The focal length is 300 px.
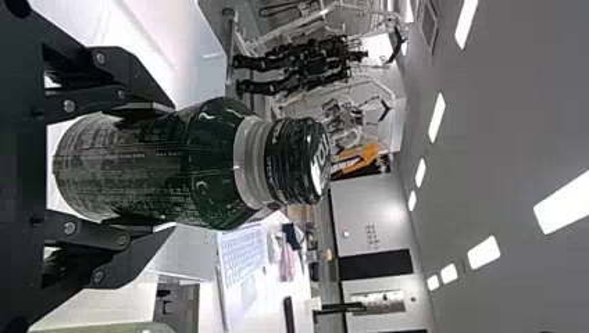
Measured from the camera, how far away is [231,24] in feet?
10.163

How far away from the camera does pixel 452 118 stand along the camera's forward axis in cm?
472.8

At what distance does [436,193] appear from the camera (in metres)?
6.298

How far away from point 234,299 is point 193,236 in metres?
0.483

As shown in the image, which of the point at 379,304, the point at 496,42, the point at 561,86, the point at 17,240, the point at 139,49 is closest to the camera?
the point at 17,240

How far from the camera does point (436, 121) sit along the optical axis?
17.904 feet

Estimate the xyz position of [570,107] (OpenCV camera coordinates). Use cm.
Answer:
(203.6, -43.4, 225.0)

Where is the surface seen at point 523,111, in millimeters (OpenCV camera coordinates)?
(2128, -510, 2845)

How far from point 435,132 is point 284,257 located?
5199mm

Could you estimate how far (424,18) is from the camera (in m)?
5.042

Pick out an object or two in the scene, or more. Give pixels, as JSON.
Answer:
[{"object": "dark bottle", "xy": [207, 163]}]

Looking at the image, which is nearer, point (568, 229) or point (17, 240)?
point (17, 240)

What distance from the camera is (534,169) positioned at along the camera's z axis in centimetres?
280.0

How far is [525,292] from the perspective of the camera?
327.1cm

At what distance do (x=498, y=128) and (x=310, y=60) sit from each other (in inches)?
88.89

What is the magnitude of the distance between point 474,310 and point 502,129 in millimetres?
3399

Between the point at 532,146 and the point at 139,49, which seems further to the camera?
the point at 532,146

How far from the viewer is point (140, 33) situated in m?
0.405
